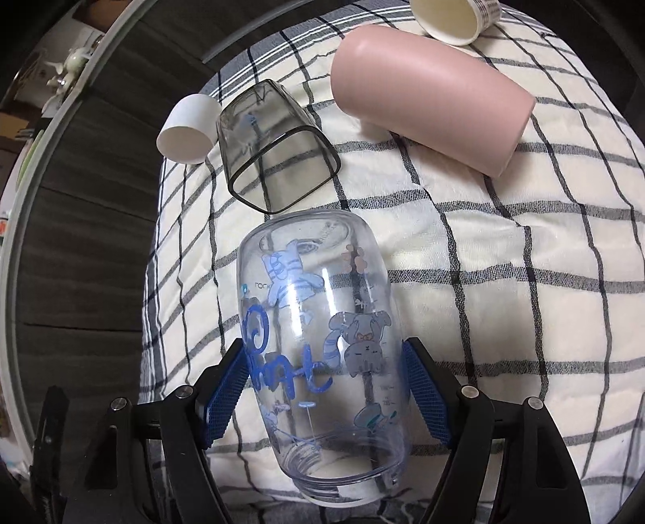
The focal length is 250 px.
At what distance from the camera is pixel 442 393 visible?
0.230 ft

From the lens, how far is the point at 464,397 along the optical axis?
6.6cm

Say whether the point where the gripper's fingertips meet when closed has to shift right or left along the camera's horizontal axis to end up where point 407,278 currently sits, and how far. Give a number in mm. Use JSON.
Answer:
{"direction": "right", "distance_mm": 43}

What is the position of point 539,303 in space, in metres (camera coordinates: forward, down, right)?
(0.098, 0.015, 0.116)

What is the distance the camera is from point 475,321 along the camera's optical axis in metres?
0.113

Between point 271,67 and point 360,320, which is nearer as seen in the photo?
point 360,320

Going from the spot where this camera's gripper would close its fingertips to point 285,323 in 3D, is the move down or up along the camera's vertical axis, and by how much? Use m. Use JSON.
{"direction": "up", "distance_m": 0.021}

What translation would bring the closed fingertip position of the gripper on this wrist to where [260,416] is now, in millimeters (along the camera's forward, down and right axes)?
(29, 66, -50)

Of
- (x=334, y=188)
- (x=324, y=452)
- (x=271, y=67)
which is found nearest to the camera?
(x=324, y=452)

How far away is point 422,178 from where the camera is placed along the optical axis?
0.136 m

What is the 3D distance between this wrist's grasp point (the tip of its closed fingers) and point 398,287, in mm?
49

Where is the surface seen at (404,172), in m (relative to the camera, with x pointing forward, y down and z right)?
(0.142, -0.066, 0.049)

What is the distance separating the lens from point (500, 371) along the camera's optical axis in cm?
10.2

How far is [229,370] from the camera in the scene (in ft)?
0.276

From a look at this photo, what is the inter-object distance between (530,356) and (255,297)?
140 mm

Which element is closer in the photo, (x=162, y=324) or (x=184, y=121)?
(x=184, y=121)

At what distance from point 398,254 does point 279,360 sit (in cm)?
9.0

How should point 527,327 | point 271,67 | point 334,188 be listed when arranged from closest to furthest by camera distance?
point 527,327 → point 334,188 → point 271,67

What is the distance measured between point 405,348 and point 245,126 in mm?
160

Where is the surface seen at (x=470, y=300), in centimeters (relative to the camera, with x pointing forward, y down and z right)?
(11.5, 1.3, 7.6)

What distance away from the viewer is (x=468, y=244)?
0.118m

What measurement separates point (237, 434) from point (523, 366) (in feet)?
0.688

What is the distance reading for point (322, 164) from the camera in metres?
0.167

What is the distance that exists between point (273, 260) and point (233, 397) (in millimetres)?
55

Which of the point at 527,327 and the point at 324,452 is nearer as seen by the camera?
the point at 324,452

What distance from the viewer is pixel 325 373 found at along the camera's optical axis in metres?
0.076

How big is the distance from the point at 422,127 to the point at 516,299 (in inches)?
4.09
